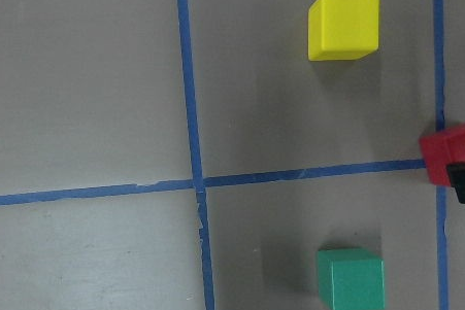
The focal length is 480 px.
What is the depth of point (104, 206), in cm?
48.8
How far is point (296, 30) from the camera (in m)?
0.463
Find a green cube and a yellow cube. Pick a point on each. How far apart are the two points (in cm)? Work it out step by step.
Green cube: at (352, 283), depth ≈ 44.6 cm
Yellow cube: at (342, 19), depth ≈ 41.5 cm
Gap across the image ≈ 23.7 cm
Depth gap = 44.6 − 41.5 = 3.1 cm
Distance = √(gap across the image² + depth gap²) = √(23.7² + 3.1²) = 23.9 cm
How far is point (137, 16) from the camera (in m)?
0.465
